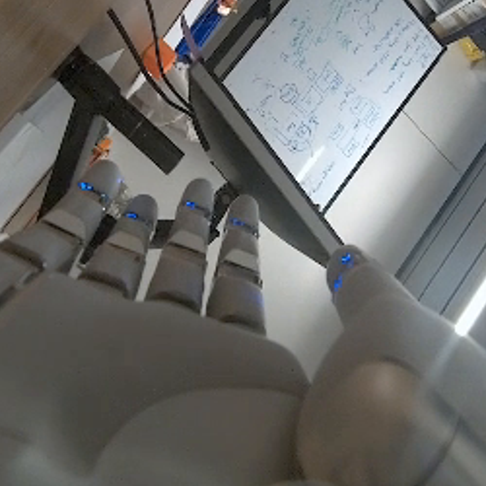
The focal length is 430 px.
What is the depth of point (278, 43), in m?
2.006
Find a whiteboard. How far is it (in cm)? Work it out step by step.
Pixel: (323, 80)
Edges: (272, 22), (392, 119)
Span in the image = √((392 - 272)² + (119 - 22)²) = 154 px
Real span ≈ 74.2 cm
Distance = focal length · real span / span in the image = 430 · 74.2 / 154 = 207.2 cm
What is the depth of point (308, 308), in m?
2.408
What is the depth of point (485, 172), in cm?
239.4
